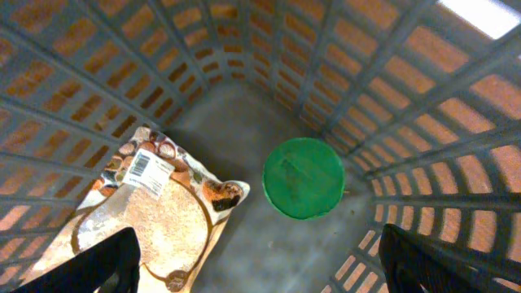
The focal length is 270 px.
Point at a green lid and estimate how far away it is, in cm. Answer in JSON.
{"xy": [303, 177], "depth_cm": 20.9}
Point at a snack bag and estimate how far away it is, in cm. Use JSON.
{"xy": [155, 219], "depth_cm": 27.4}
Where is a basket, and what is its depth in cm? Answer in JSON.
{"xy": [423, 121], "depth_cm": 15.3}
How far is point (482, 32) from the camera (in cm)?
9.4
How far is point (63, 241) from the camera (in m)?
0.268
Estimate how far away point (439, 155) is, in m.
0.165
